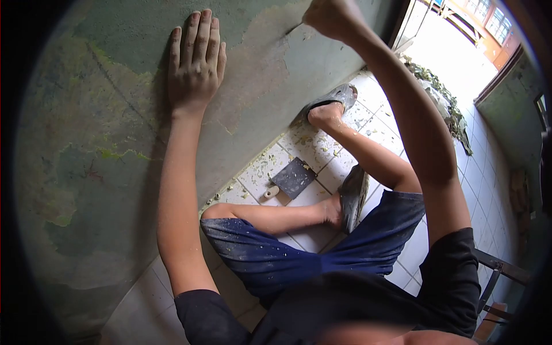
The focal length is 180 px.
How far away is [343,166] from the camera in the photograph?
66.8 centimetres

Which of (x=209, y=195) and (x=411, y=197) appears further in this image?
(x=209, y=195)

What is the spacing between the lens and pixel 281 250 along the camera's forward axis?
0.498m

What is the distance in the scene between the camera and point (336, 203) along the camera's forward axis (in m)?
0.574

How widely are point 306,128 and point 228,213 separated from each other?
45.5 centimetres

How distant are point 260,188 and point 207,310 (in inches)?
19.95

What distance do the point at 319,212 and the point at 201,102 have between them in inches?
18.83

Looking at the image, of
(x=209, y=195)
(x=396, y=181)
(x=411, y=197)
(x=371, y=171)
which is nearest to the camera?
(x=411, y=197)

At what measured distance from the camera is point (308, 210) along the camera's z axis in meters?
0.574

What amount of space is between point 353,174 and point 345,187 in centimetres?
5.2

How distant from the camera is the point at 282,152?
0.697 m

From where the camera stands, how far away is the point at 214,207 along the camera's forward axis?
1.781 ft

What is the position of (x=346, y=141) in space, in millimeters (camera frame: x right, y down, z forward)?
(215, -108, 574)

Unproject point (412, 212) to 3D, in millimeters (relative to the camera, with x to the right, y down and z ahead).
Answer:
(369, 112, 398)

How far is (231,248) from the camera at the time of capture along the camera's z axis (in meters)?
0.472

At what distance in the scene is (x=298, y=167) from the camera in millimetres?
674

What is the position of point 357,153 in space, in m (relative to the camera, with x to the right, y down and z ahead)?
(0.248, -0.066, 0.556)

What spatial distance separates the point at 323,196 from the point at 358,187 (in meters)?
0.140

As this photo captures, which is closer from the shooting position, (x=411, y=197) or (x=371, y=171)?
(x=411, y=197)

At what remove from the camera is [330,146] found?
2.273 ft

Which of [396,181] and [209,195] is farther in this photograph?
[209,195]

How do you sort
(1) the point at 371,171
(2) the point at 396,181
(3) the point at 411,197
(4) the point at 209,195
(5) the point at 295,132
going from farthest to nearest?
(5) the point at 295,132 → (4) the point at 209,195 → (1) the point at 371,171 → (2) the point at 396,181 → (3) the point at 411,197

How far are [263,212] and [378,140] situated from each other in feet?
1.865
